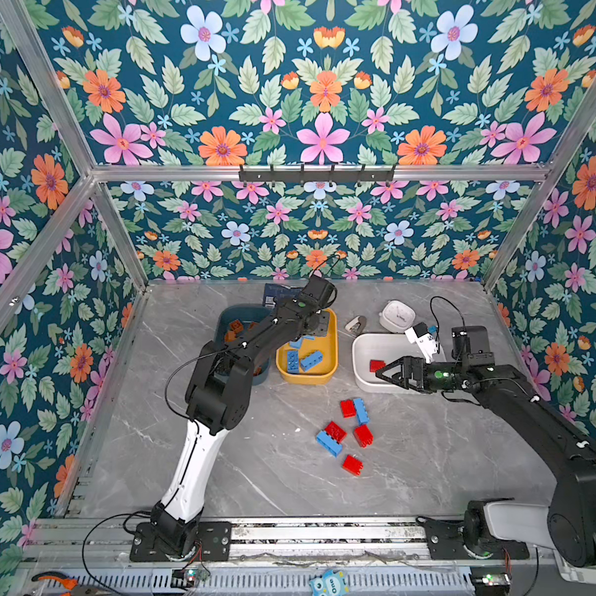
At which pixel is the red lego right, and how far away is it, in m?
(361, 433), 0.881 m
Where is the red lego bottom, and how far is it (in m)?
(350, 464), 0.853 m
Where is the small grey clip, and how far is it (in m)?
(356, 325), 1.087 m
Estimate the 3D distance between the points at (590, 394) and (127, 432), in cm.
112.1
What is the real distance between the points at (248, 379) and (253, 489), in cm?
38.2
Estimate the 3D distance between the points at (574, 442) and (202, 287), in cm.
103.3
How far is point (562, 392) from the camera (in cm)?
94.1
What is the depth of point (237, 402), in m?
0.580
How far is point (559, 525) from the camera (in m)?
0.455
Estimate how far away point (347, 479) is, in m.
0.834
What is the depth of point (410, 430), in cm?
90.5
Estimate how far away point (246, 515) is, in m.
0.789
